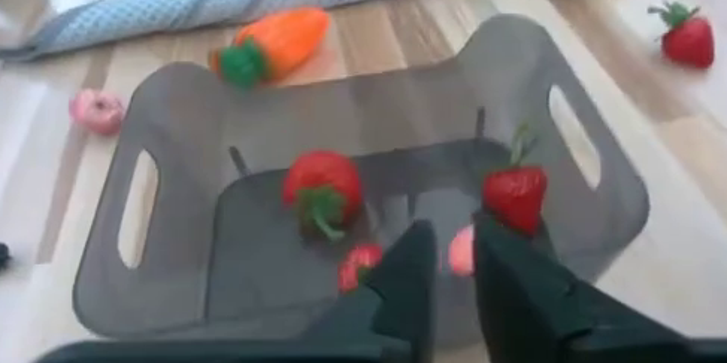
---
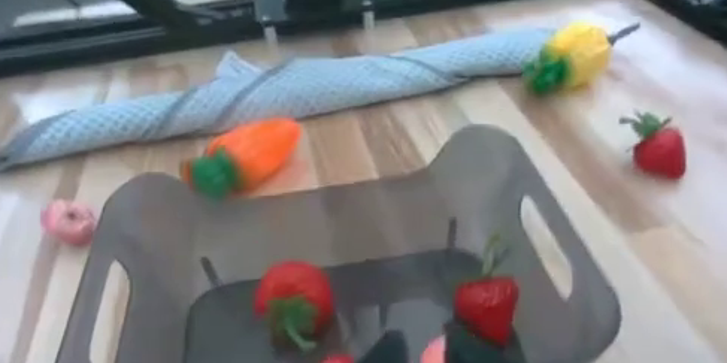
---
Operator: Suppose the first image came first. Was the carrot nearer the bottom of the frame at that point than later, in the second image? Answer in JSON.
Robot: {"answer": "no"}
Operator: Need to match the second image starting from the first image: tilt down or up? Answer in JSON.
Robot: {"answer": "up"}
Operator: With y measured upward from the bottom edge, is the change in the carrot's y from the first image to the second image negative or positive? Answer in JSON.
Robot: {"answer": "negative"}
